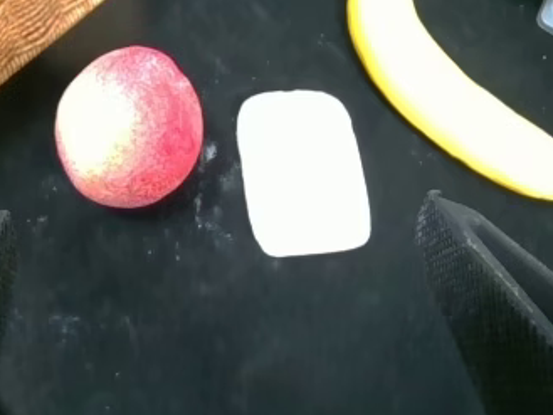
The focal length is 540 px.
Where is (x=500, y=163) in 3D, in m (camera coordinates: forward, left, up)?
(0.316, -0.116, 0.022)

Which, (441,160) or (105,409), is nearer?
(105,409)

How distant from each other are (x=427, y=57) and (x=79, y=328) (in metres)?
0.229

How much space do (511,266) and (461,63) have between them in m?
0.281

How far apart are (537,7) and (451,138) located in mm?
140

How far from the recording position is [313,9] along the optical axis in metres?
0.337

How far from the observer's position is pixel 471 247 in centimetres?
10.9

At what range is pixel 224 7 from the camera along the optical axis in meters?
0.320

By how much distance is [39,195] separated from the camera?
0.259 metres

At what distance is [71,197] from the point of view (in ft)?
0.865

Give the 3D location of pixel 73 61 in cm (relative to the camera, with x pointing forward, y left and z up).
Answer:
(28.3, 11.0, 7.9)

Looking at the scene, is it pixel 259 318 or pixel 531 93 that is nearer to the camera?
pixel 259 318

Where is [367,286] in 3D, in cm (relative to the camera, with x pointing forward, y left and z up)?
(30.3, -4.7, -4.3)

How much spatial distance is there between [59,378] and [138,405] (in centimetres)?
4.0

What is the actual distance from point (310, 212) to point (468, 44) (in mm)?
162

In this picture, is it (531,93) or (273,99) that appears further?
(531,93)

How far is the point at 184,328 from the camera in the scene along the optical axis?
26.6 cm

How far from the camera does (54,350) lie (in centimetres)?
24.3

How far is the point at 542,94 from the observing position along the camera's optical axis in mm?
377

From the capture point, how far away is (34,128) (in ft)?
0.875

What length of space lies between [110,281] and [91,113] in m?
0.088
